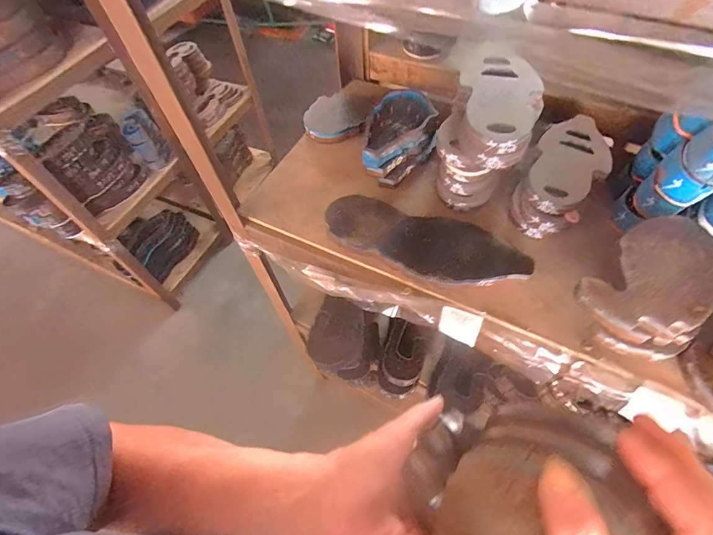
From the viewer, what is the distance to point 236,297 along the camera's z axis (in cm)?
160.6

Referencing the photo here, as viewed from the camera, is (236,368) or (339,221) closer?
(339,221)

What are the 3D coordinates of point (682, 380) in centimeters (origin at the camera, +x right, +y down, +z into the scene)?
(35.9, 12.4, 41.5)

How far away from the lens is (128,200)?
47.62 inches

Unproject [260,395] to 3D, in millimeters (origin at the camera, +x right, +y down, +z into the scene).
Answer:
(-318, 422, 1241)

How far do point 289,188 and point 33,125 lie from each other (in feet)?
4.720

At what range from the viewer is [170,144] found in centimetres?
130.2

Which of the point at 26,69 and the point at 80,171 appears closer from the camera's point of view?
the point at 26,69

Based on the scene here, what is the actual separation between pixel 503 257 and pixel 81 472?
480 millimetres

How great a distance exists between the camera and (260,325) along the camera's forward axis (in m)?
1.609

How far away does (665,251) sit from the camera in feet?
1.360

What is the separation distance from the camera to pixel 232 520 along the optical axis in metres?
0.283

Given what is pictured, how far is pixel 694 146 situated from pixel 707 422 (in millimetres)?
313

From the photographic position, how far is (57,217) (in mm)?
1086

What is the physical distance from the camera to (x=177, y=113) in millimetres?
1212

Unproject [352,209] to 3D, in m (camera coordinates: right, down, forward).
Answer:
(-0.006, -0.084, 0.544)

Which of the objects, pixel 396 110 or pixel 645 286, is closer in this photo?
pixel 645 286

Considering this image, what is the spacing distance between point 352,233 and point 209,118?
1.173 meters

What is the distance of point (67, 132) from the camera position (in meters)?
1.061

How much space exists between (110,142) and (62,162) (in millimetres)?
234

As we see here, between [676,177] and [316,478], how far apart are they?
52.1cm

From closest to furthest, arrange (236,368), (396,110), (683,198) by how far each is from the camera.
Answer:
(683,198) < (396,110) < (236,368)

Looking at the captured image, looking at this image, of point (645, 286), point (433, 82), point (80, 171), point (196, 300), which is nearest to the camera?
point (645, 286)
